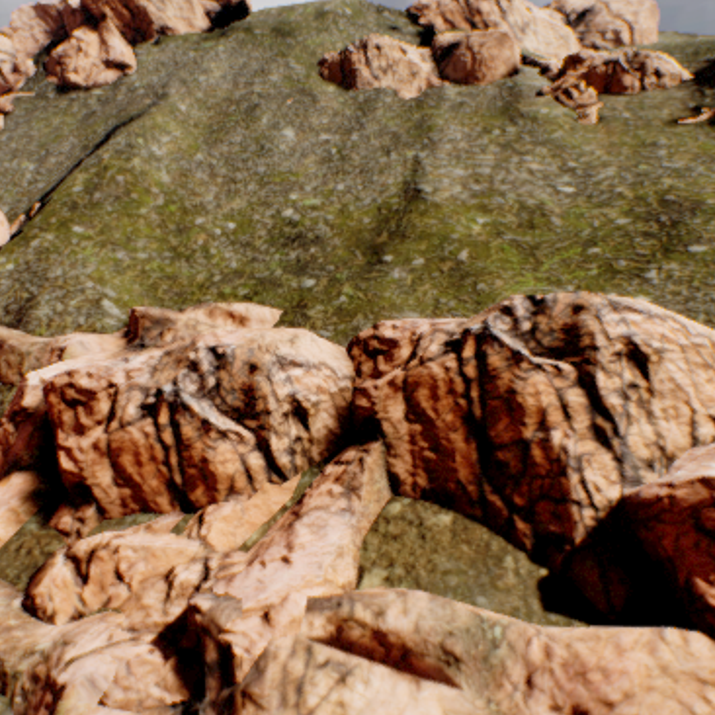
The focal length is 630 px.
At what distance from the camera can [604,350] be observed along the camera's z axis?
29.3m

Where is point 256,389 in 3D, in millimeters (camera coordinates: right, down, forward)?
(-5407, 1708, 32409)

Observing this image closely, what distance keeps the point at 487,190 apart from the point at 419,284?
1560 centimetres

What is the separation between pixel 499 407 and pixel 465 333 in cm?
462

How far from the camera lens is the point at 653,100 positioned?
69898 millimetres

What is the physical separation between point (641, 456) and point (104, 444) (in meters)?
25.5

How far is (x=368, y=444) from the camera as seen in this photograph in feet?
104

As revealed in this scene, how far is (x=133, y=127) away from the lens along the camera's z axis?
233 ft

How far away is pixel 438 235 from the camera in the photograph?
51884 millimetres

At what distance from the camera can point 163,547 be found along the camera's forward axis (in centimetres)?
2806

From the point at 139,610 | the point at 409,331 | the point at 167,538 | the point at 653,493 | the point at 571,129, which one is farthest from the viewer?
the point at 571,129

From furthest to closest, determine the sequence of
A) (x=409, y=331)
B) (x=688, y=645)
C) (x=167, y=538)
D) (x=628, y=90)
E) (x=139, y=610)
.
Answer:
(x=628, y=90)
(x=409, y=331)
(x=167, y=538)
(x=139, y=610)
(x=688, y=645)

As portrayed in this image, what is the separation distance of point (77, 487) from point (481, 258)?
32972 millimetres

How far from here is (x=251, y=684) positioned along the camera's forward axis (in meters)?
20.0

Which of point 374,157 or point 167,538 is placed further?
point 374,157

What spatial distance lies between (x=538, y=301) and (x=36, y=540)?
1127 inches

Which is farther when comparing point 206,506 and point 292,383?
point 292,383

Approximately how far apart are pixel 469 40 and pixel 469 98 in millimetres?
11301

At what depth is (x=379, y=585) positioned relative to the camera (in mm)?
25773

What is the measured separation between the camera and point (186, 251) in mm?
57642

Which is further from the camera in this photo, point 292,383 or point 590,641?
point 292,383

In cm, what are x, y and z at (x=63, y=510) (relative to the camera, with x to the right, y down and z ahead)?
(-1604, 834, 3199)

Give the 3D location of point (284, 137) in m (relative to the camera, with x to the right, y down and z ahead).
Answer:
(-8.85, -25.46, 72.96)
